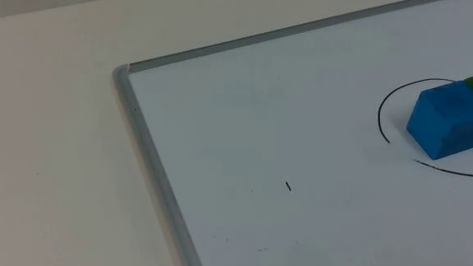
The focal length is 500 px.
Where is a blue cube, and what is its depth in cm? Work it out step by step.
Pixel: (441, 121)
Edge pixels: (434, 88), (453, 153)
Size in pixels = √((453 - 434)² + (153 - 88)²) = 68 px
Physical size ≈ 6.6 cm
Depth = focal length · physical size / size in pixels = 500 · 6.6 / 68 = 48.5 cm
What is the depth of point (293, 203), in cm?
47.1
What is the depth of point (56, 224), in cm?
46.1
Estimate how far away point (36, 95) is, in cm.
57.6
